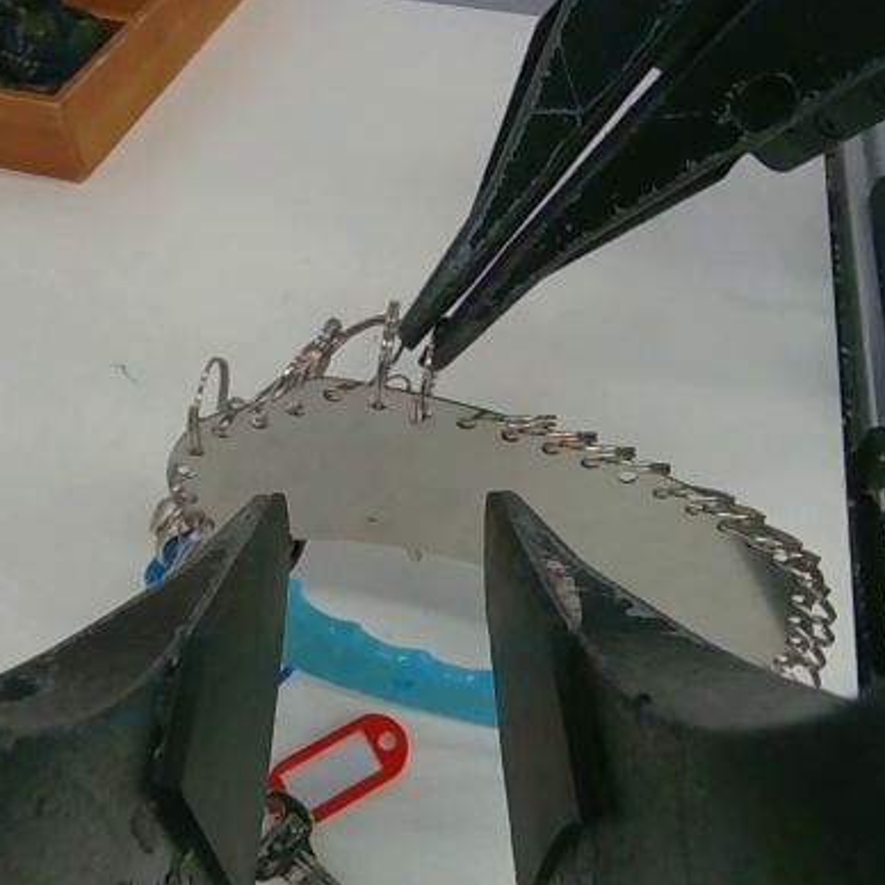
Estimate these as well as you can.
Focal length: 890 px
### The red-tagged key located at (354, 760) length? (in cm) Digits only.
3.9

### What distance is the red-tagged key located at (354, 760) from the camera at? (in cm) Digits only.
28.6

### Would a ruler show the red-tagged key located at (354, 760) as wider than 5.3 centimeters?
no

